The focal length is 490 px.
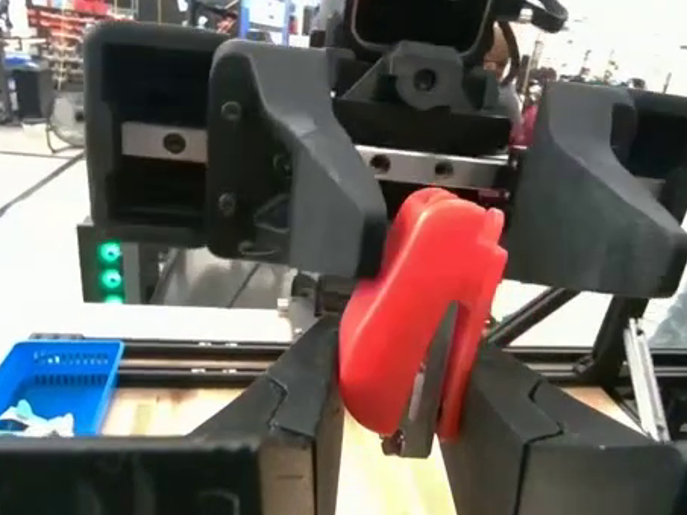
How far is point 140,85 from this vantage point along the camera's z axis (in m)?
0.139

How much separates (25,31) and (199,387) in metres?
5.232

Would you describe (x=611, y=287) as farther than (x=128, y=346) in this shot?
No

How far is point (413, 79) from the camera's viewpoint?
15.4 centimetres

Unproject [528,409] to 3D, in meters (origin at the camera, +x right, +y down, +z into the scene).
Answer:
(0.025, 0.020, 0.065)

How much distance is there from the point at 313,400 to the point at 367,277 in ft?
0.079

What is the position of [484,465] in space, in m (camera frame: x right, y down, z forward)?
(0.021, 0.031, 0.072)

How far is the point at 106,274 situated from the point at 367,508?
5.863 ft

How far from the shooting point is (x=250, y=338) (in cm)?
67.8

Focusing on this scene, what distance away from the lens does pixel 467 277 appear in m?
0.076

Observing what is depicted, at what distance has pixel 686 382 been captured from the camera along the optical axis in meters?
0.688

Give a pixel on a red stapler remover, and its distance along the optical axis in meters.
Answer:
(426,312), 0.076 meters

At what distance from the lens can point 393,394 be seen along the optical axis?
7.8cm

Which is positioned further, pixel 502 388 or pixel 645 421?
pixel 645 421

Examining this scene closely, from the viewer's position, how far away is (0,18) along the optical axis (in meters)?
4.376

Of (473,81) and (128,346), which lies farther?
(128,346)

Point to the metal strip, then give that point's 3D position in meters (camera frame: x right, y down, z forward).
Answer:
[417, 397], at (0.012, 0.023, 0.079)

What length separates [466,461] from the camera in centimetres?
8.0
